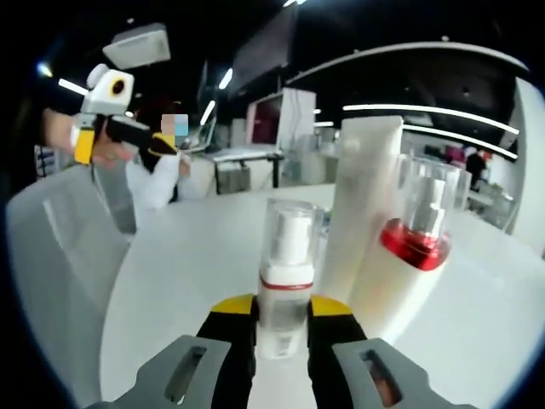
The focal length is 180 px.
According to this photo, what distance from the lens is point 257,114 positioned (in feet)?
2.46

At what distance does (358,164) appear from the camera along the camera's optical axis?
10.4 centimetres

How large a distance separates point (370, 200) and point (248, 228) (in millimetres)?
288

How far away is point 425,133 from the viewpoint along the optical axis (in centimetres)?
343.6

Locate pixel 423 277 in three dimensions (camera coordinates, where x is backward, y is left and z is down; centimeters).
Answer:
(-6.1, -6.5, 3.0)

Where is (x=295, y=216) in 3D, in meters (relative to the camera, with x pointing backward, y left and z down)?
(-0.078, -0.005, 0.002)

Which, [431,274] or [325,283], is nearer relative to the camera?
[431,274]

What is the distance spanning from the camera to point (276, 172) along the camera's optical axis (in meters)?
0.85

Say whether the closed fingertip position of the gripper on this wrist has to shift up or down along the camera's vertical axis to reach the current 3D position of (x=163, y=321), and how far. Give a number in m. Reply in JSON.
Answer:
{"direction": "down", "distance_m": 0.061}

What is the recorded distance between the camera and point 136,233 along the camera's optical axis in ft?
0.98

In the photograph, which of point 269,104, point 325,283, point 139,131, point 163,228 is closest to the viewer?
point 325,283

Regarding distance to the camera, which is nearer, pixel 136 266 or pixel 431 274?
pixel 431 274

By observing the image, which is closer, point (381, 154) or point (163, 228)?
point (381, 154)

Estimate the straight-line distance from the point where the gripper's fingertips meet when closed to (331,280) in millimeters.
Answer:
29

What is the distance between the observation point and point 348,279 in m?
0.12

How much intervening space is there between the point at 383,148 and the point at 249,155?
576 mm

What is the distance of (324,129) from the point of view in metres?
4.79

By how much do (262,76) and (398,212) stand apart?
27.10 inches

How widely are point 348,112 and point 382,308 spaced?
5770 mm

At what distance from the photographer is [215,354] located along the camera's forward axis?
46 millimetres

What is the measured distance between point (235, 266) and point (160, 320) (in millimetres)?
133

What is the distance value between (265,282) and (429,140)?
555.2cm

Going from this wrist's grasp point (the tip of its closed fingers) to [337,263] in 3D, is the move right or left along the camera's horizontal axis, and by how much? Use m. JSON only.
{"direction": "right", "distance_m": 0.030}

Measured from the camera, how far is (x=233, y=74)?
2.486 ft

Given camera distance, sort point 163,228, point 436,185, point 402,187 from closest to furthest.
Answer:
point 436,185, point 402,187, point 163,228

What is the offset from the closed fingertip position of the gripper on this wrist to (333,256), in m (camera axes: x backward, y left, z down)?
(-0.007, -0.028, -0.021)

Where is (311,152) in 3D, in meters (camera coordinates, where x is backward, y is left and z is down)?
(-3.734, -0.601, -1.303)
